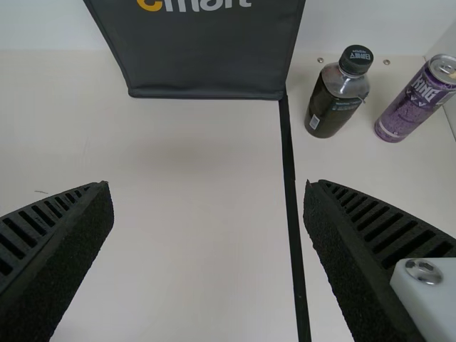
need width of the dark bottle
I need it in cm.
Answer:
7.2 centimetres
Find the real distance, not the image one, between the black strip at <286, 127> and the dark bag at <197, 49>. I need it in cm.
Answer:
20.7 centimetres
Tell me how far into the scene the dark bottle sits, measured from the camera. I need it in cm.
Answer:
39.3 centimetres
Depth of the dark bag from the viewer (cm)?
Answer:
44.6 centimetres
How far apart are the purple cylindrical can at <431, 88> and the dark bottle at <343, 87> in real space, point to point (cm)?
Answer:
11.9 centimetres
